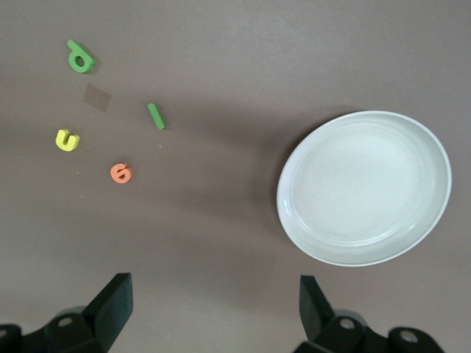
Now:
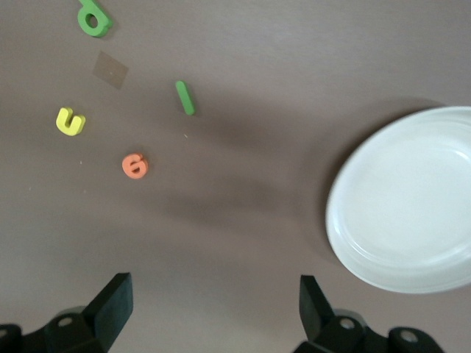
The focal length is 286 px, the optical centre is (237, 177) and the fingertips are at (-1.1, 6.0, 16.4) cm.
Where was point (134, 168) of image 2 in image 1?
[120, 174]
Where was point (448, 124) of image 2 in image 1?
[369, 125]
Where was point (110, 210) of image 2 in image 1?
[103, 211]
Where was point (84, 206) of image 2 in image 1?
[82, 208]
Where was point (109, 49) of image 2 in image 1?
[94, 82]
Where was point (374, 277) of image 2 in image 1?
[325, 255]
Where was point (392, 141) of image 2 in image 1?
[325, 140]
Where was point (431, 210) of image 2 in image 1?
[366, 196]
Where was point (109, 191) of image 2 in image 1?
[101, 195]
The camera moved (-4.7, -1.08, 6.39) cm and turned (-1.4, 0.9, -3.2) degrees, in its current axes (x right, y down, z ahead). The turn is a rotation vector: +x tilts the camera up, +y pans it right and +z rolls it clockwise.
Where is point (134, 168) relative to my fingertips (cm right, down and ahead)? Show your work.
In image 1: (120, 174)
Lens distortion: small
With the camera's turn undone = (120, 174) rotated by (1.4, -0.9, 3.2) degrees = (115, 160)
Parallax in x = 115 − 134 = -19 px
Pixels from centre = 115 − 237 = -122 px
Depth = (focal length × move right − pixels from centre × move ahead) / parallax = (286 × (-4.7) − (-122) × 6.39) / (-19) = (-1344.2 − (-779.58)) / (-19) = -564.62 / (-19) = 29.7 cm
Right of the camera = (x − centre x) × depth / focal length = (134 − 237) × 29.7 / 286 = -10.7 cm
Down from the camera = (y − centre y) × depth / focal length = (168 − 177) × 29.7 / 286 = -0.9 cm
From the fingertips = (right, down, depth) − fingertips = (-10.7, -0.9, 29.7) − (-1.1, 6.0, 16.4) = (-9.6, -6.9, 13.3) cm
If I closed now, would that point be between the fingertips? no
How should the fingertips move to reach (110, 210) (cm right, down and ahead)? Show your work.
In image 1: (103, 211)
Lens distortion: small
With the camera's turn undone = (103, 211) rotated by (1.4, -0.9, 3.2) degrees = (96, 196)
Parallax in x = 96 − 110 = -14 px
Pixels from centre = 96 − 237 = -141 px
Depth = (focal length × move right − pixels from centre × move ahead) / parallax = (286 × (-4.7) − (-141) × 6.39) / (-14) = (-1344.2 − (-900.99)) / (-14) = -443.21 / (-14) = 31.7 cm
Right of the camera = (x − centre x) × depth / focal length = (110 − 237) × 31.7 / 286 = -14.1 cm
Down from the camera = (y − centre y) × depth / focal length = (210 − 177) × 31.7 / 286 = 3.7 cm
From the fingertips = (right, down, depth) − fingertips = (-14.1, 3.7, 31.7) − (-1.1, 6.0, 16.4) = (-13.0, -2.3, 15.3) cm
If I closed now, would that point be between the fingertips? no
